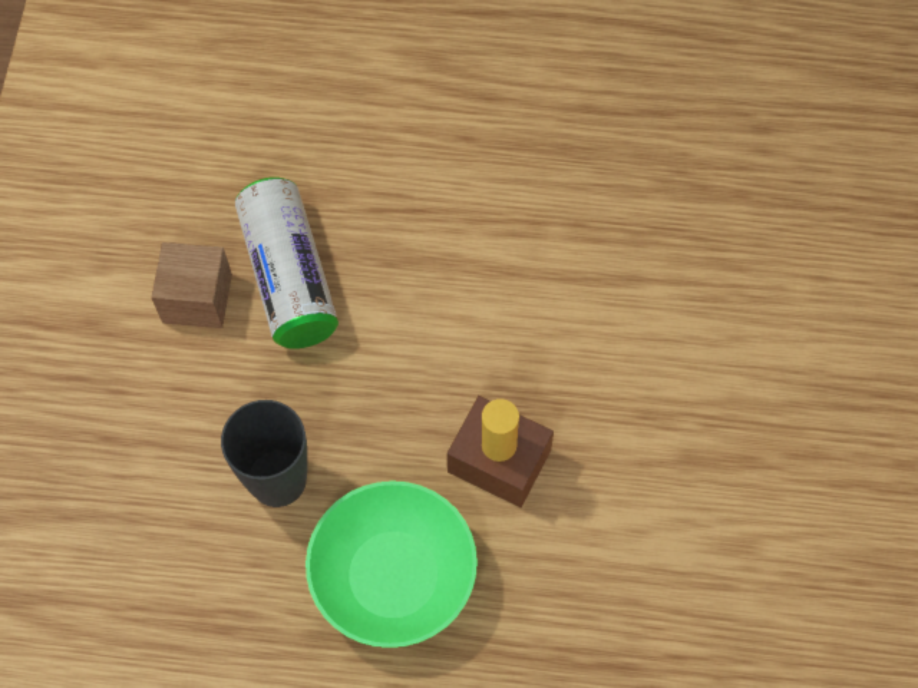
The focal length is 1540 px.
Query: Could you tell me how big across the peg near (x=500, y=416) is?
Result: 1.0 inches
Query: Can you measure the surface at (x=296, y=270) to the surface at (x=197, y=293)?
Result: 3.1 inches
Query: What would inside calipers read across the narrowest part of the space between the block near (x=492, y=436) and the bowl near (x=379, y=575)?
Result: 1.1 inches
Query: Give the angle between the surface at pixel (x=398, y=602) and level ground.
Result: 0 degrees
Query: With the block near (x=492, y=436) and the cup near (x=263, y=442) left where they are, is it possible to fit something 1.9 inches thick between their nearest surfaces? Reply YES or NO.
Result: YES
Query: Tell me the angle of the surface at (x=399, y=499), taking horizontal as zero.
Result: 57 degrees
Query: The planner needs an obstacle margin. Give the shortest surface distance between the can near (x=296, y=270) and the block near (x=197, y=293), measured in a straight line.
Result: 0.7 inches
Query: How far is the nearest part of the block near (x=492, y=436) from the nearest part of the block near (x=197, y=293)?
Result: 8.5 inches
